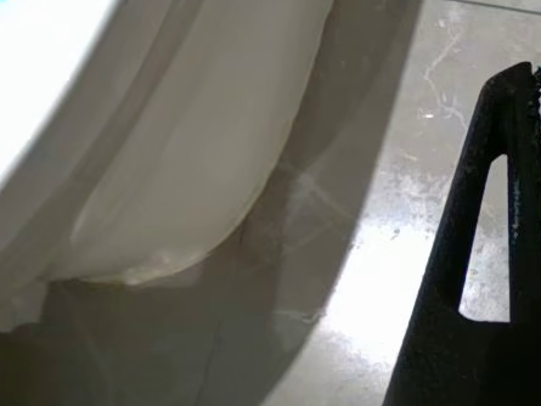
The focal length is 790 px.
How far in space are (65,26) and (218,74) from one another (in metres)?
0.277

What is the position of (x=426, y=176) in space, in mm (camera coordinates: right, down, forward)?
(137, -22, 686)

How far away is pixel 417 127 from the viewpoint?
0.699 metres

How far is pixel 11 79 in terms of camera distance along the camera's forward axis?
1.085 feet

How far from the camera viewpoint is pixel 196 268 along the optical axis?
721 mm

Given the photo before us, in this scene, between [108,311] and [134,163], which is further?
[108,311]

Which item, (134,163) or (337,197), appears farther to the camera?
(337,197)

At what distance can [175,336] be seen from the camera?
71.2cm

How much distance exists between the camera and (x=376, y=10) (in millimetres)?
736

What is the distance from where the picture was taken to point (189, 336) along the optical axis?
70.9 cm

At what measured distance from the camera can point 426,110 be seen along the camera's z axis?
0.701 meters

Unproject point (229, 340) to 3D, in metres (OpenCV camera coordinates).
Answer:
(-0.030, 0.115, 0.698)

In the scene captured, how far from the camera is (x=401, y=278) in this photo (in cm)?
67.1

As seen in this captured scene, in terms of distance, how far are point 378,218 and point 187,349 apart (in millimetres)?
193

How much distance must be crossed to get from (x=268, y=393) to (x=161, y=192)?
7.76 inches

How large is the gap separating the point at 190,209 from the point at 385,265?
6.64 inches

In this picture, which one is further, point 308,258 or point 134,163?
point 308,258

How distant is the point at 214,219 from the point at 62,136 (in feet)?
1.139

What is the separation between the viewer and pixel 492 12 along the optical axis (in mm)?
706

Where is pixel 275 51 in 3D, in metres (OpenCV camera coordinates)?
(0.005, -0.128, 0.671)

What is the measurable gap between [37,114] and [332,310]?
404 mm
